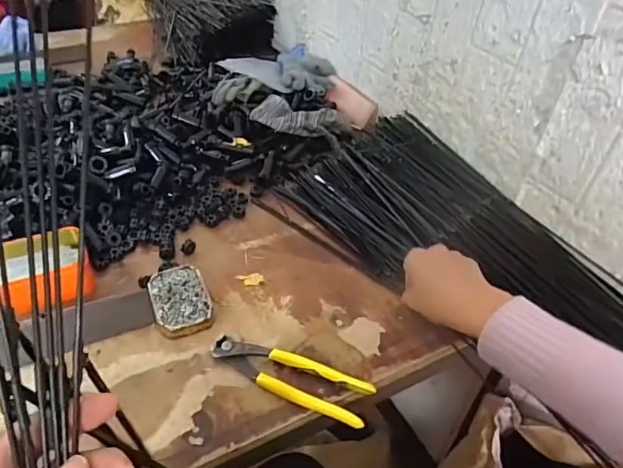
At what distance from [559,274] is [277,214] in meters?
0.347

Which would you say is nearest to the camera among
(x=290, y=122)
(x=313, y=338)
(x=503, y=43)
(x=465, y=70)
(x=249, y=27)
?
(x=313, y=338)

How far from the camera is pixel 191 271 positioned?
0.548 m

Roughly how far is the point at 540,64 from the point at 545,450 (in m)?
0.492

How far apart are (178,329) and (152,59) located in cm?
72.0

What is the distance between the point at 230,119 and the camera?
2.462ft

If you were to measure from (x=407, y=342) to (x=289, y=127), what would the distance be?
1.274ft

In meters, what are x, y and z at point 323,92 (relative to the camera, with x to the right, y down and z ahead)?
(0.020, -0.251, 0.848)

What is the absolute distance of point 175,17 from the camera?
107.3 centimetres

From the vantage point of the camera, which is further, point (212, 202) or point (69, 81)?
point (69, 81)

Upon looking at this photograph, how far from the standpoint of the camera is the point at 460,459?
66.8 centimetres

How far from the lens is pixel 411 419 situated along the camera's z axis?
1044mm

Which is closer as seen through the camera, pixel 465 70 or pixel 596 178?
pixel 596 178

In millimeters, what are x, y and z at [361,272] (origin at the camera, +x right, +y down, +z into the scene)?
(59, 47, 587)

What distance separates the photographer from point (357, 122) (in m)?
0.793

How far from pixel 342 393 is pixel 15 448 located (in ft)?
1.042

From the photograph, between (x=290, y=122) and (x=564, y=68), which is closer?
(x=564, y=68)

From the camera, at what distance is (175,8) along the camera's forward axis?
1.105m

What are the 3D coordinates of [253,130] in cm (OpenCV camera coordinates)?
(-9.4, -16.6, 76.2)

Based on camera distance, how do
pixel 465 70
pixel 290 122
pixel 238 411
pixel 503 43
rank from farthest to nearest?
pixel 290 122 → pixel 465 70 → pixel 503 43 → pixel 238 411

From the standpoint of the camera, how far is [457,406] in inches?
33.99

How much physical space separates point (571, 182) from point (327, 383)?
0.351 meters

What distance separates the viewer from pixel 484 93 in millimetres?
618
